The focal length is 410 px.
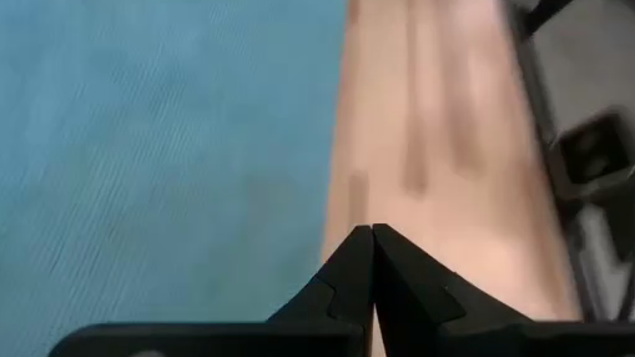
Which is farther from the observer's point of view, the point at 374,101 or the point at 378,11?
the point at 378,11

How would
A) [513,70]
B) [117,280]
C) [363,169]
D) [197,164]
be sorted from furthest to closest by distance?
[513,70] → [363,169] → [197,164] → [117,280]

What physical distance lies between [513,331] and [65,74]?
15.3 centimetres

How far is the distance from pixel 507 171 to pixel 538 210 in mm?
29

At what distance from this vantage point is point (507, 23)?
0.34 metres

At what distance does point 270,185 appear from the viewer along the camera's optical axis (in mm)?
156

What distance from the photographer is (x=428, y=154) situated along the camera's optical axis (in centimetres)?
21.1

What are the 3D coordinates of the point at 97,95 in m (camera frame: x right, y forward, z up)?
(-0.075, 0.140, 0.029)

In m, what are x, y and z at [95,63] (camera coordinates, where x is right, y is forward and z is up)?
(-0.079, 0.145, 0.041)

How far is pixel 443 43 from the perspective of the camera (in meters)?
0.27

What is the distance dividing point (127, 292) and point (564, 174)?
0.801 ft

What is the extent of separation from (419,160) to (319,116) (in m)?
0.06

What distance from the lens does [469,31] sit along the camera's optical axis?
299mm

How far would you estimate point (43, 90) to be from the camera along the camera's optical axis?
132mm

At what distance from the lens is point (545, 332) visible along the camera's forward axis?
34 mm

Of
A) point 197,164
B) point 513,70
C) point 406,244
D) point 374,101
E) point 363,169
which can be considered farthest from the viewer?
point 513,70

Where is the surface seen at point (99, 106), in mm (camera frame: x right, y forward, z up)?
(-74, 138, 24)

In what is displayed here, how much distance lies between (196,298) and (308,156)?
7.3 centimetres

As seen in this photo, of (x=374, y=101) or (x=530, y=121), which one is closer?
(x=374, y=101)

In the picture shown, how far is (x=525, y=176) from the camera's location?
245 mm

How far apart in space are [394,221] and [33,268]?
5.14 inches

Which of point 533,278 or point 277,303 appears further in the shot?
point 533,278

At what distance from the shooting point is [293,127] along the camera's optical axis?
0.573ft
